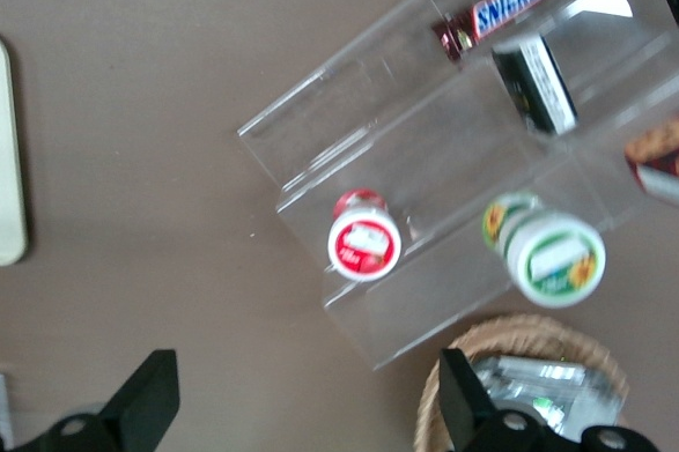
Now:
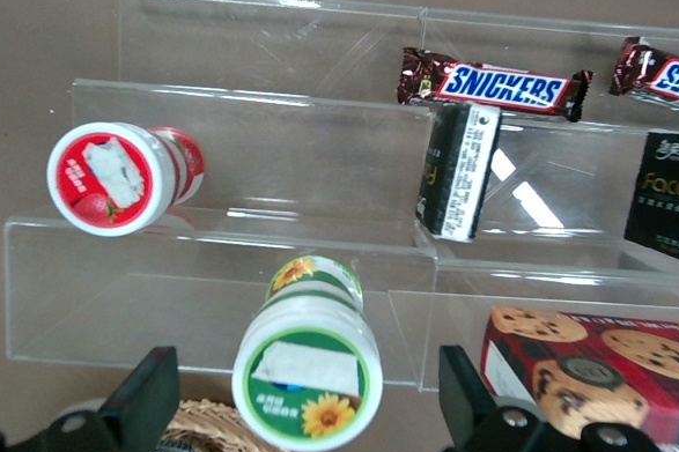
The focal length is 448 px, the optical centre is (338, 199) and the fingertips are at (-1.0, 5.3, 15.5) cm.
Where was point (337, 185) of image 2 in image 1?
[465, 148]
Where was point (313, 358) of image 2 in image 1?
[554, 251]
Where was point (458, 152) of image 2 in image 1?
[533, 80]
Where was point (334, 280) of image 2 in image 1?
[521, 206]
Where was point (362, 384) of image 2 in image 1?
[588, 244]
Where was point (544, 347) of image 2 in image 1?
[673, 152]
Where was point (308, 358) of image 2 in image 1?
[552, 253]
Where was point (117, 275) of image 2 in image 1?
[398, 289]
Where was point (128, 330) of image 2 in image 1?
[421, 312]
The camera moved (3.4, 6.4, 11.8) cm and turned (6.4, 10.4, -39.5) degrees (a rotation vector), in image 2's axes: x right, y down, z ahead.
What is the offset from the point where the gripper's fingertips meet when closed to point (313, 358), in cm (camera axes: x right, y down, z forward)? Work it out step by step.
Match in image 1: (554, 251)
Lens distortion: small
Without the rotation = (554, 251) rotated by (-6.4, -10.4, 39.5) degrees = (377, 392)
Shift in x = 377 - 313 = 64 px
Pixels from centre = 377 - 338 = 39 px
Depth = (focal length × move right - pixels from centre × move ahead) / shift = (448 × 3.4 - 39 × 11.8) / 64 = (1523.2 - 460.2) / 64 = 1063 / 64 = 16.6 cm
Right of the camera = (x - centre x) × depth / focal length = (313 - 338) × 16.6 / 448 = -0.9 cm
Down from the camera = (y - centre y) × depth / focal length = (358 - 199) × 16.6 / 448 = 5.9 cm
From the fingertips = (right, down, depth) - fingertips = (-0.9, 5.9, 16.6) - (-1.0, 5.3, 15.5) = (0.1, 0.6, 1.1) cm
Would closing now pinch that exact spot? maybe
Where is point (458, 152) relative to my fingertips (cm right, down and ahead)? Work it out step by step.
Match in image 1: (533, 80)
Lens distortion: small
Without the rotation = (533, 80) rotated by (-6.4, -10.4, 39.5) degrees = (459, 248)
Shift in y = 248 - 152 = 96 px
Pixels from centre = 248 - 199 = 49 px
Depth = (focal length × move down - pixels from centre × move ahead) / shift = (448 × 6.4 - 49 × 11.8) / 96 = (2867.2 - 578.2) / 96 = 2289 / 96 = 23.8 cm
Right of the camera = (x - centre x) × depth / focal length = (458 - 338) × 23.8 / 448 = 6.4 cm
Down from the camera = (y - centre y) × depth / focal length = (152 - 199) × 23.8 / 448 = -2.5 cm
From the fingertips = (right, down, depth) - fingertips = (6.4, -2.5, 23.8) - (-1.0, 5.3, 15.5) = (7.4, -7.8, 8.3) cm
Would closing now pinch that exact spot? no
